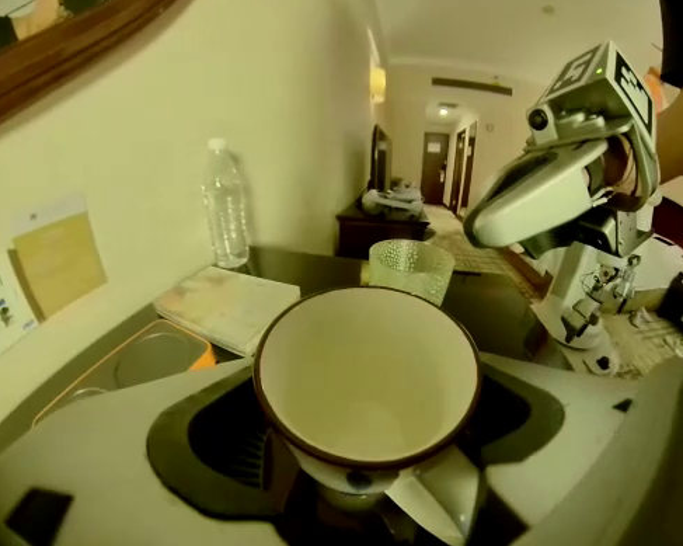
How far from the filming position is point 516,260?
1.838m

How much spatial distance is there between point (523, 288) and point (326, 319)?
2.201m

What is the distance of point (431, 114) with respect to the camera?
130.67 inches

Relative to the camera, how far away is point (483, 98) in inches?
107.04

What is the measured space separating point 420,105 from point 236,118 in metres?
4.281

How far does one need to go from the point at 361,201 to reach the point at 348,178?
246 mm

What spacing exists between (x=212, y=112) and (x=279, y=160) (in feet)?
0.844

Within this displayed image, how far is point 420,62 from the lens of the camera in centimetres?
261.2

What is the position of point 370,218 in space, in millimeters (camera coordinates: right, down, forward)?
(156, -295, 1107)

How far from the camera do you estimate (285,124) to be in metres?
0.533

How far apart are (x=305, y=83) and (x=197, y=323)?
787mm

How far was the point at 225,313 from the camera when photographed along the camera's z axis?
252mm

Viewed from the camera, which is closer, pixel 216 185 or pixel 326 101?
pixel 216 185

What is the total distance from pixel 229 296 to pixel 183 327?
75mm

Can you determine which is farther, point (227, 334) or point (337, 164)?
point (337, 164)

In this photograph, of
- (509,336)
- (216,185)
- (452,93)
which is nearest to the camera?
(509,336)

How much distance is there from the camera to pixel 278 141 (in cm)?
52.2

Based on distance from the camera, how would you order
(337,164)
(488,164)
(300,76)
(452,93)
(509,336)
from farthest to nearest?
1. (488,164)
2. (452,93)
3. (337,164)
4. (300,76)
5. (509,336)

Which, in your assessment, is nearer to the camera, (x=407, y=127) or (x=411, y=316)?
(x=411, y=316)

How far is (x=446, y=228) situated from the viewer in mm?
3161

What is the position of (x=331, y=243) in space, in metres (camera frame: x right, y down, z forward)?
(-0.054, -0.157, 1.125)

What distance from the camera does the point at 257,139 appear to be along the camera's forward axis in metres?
0.443

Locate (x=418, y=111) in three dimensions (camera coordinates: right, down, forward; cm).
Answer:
(141.8, -304.9, 318.0)
